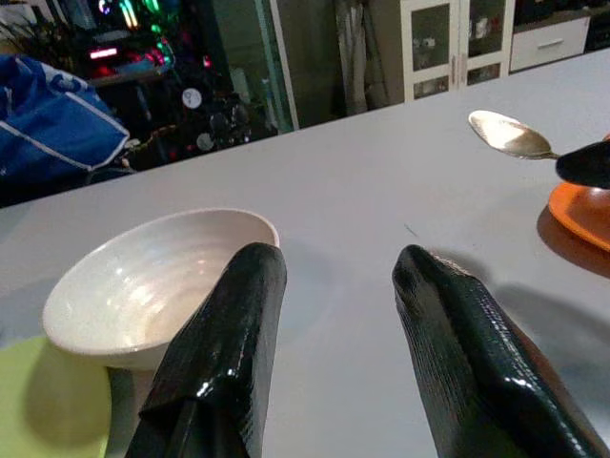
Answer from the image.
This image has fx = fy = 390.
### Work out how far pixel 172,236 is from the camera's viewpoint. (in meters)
0.334 m.

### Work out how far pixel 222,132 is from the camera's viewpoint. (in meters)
0.862 m.

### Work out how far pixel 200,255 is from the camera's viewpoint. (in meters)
0.333 m.

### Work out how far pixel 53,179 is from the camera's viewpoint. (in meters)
0.741 m.

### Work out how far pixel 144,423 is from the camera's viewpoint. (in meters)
0.058 m.

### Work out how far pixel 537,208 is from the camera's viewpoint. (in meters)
0.365 m.

